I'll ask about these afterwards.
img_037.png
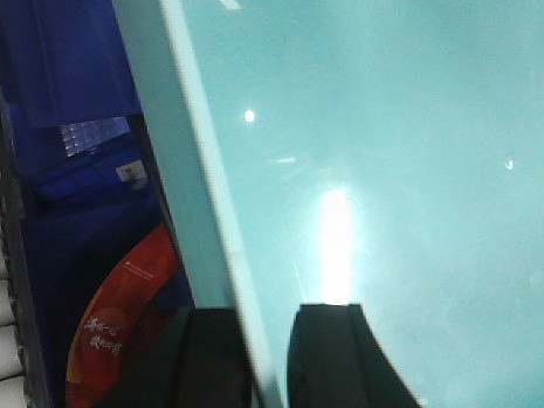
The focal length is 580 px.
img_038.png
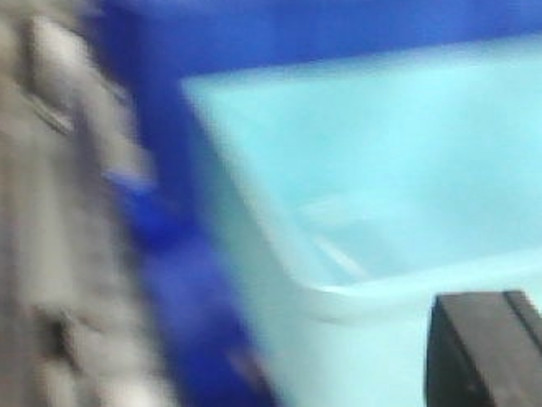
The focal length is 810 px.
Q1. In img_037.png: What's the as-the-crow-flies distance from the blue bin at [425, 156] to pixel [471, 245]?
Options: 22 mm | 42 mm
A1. 42 mm

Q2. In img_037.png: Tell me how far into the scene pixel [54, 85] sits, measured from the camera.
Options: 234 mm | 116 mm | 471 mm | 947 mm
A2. 471 mm

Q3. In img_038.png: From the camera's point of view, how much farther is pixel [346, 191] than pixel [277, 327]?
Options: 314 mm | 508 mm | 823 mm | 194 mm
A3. 194 mm

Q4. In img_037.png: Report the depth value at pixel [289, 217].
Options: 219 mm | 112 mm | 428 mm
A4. 219 mm

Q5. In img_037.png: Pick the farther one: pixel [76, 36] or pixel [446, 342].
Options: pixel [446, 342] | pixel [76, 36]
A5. pixel [76, 36]

